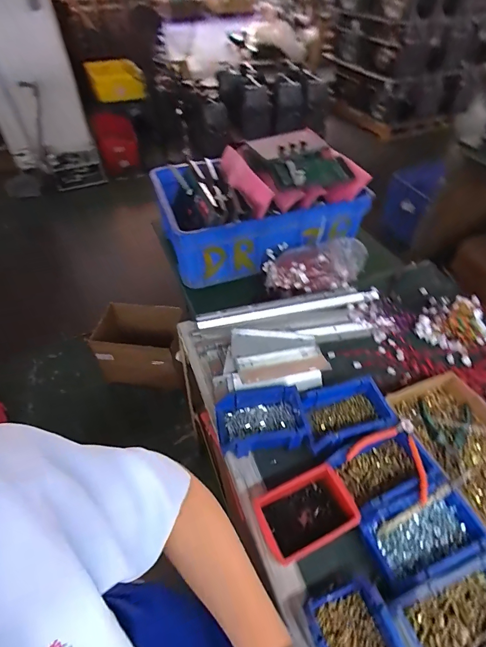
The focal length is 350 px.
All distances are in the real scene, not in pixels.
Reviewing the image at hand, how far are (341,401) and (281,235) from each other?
0.544 meters

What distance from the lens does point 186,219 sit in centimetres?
105.7

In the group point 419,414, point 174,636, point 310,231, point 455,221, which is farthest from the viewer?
point 455,221

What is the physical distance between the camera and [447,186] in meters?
1.889

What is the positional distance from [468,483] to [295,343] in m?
0.384

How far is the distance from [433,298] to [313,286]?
32.3 cm

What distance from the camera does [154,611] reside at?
16.70 inches

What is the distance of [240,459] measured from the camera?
0.644 metres

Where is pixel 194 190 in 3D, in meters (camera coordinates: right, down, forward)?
(-0.151, -0.413, 1.097)

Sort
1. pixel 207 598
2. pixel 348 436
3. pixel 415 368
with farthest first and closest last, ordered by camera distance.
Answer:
pixel 415 368
pixel 348 436
pixel 207 598

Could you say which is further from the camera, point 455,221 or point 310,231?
point 455,221

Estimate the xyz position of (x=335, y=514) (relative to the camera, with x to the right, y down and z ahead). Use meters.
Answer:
(0.155, 0.320, 0.581)

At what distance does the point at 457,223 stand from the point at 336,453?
207.6 cm

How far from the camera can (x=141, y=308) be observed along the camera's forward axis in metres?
1.565

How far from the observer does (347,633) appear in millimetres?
463

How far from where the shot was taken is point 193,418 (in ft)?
3.661

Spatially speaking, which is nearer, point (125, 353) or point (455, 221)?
point (125, 353)

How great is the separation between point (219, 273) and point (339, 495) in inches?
26.91

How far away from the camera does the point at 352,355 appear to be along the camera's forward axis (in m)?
0.804

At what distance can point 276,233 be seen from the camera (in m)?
1.026

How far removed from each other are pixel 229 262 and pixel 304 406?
0.510 meters

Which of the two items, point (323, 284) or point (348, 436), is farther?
point (323, 284)

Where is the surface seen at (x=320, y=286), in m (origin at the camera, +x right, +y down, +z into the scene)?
(0.204, -0.098, 0.928)
